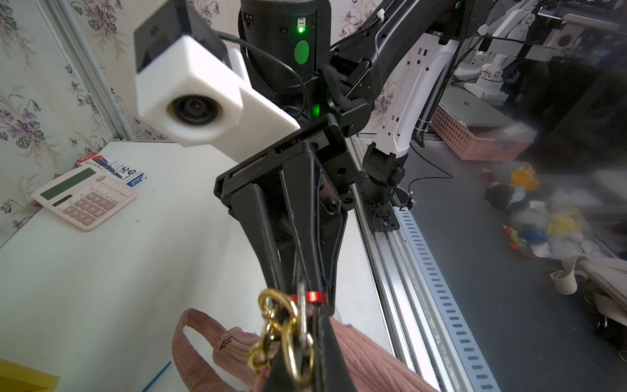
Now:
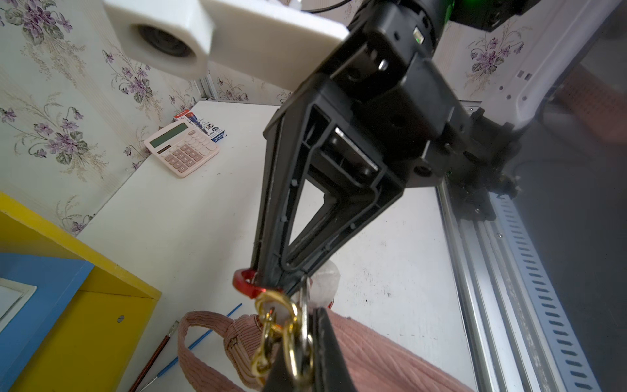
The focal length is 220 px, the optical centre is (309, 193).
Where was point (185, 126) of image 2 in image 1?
[92, 172]
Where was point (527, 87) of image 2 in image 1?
[398, 127]
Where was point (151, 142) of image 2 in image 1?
[43, 194]
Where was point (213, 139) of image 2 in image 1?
[129, 183]
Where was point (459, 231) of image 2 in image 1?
[375, 242]
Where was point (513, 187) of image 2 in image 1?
[410, 201]
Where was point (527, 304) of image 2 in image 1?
[428, 294]
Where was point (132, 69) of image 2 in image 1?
[14, 111]
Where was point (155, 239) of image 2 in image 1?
[49, 311]
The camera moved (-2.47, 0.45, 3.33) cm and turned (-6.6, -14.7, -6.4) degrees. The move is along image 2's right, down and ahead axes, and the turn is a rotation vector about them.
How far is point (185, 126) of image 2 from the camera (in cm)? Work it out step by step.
Same point in image 1: (92, 172)
Lens distortion: small
With the camera's turn undone = (92, 172) rotated by (6.6, 14.7, 6.4) degrees = (183, 135)
Disparity in y = 135 − 126 = 9 px, too small to triangulate
Depth ≈ 59.1 cm
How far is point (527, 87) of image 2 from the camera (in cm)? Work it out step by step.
Same point in image 1: (398, 127)
Lens distortion: small, but non-square pixels can throw off triangulation
Depth ≈ 31.4 cm
